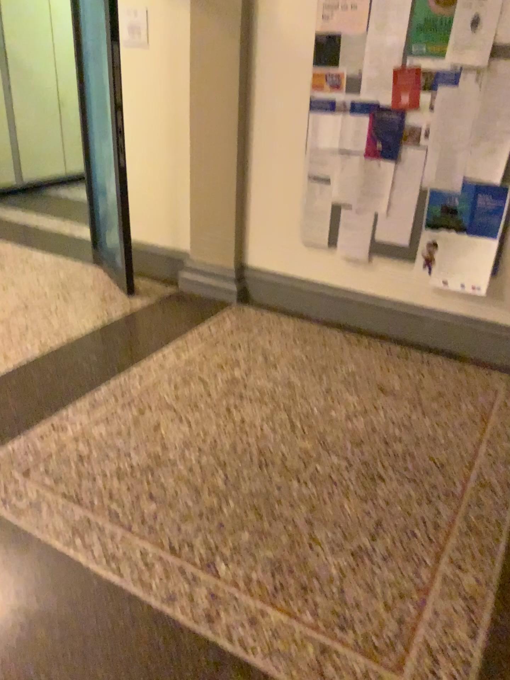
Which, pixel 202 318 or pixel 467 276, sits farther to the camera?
pixel 202 318

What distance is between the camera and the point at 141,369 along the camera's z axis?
123 inches

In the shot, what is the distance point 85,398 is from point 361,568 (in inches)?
62.2

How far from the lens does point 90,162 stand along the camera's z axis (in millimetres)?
4324

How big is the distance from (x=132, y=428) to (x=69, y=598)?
0.94m

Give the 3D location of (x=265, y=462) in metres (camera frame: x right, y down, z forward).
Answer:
(0.05, 0.56, 2.44)

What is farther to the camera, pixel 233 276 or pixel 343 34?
pixel 233 276

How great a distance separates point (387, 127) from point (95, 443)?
224 cm

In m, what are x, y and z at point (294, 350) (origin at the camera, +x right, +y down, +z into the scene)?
(0.25, 0.11, 3.41)

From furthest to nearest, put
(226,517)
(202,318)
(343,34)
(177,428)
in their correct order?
(202,318) → (343,34) → (177,428) → (226,517)

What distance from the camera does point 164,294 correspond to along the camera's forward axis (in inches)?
163

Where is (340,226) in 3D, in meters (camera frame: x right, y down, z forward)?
(0.52, -0.65, 3.45)

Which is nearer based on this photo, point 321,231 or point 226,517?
point 226,517

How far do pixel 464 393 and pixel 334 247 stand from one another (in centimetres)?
117

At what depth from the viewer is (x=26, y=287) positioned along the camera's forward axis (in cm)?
420

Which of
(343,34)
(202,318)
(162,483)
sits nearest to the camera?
(162,483)

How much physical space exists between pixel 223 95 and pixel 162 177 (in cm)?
80

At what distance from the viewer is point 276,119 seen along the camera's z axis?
3441 mm

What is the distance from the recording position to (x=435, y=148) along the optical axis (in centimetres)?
301

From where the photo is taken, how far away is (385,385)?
10.1 ft

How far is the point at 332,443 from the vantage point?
102 inches

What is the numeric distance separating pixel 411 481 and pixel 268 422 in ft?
2.35

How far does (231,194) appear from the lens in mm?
3691
